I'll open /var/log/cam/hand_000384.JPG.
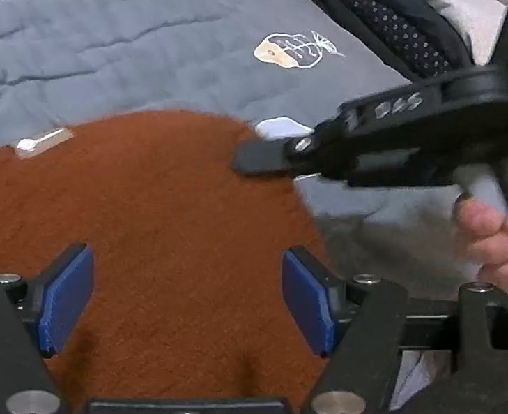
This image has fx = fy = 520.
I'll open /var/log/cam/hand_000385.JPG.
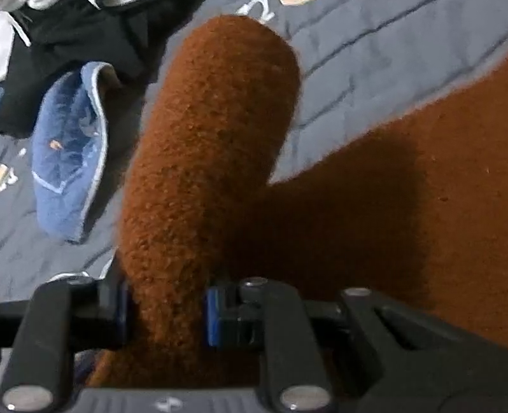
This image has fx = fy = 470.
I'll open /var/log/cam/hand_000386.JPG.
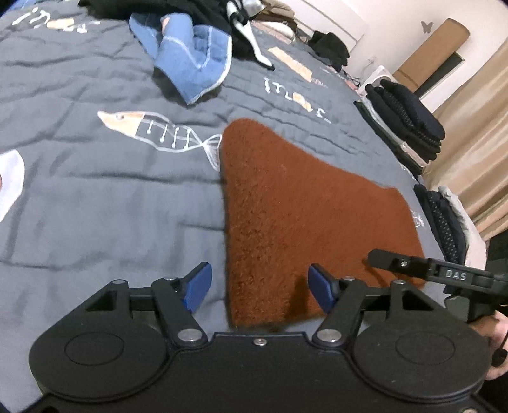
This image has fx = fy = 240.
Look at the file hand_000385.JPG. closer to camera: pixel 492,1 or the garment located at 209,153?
the garment located at 209,153
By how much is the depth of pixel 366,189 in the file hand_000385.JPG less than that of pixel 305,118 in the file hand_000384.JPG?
19.2 centimetres
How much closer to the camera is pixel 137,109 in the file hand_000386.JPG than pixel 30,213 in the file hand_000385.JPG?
33.0 centimetres
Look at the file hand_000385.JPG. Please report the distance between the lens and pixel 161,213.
12.2 centimetres
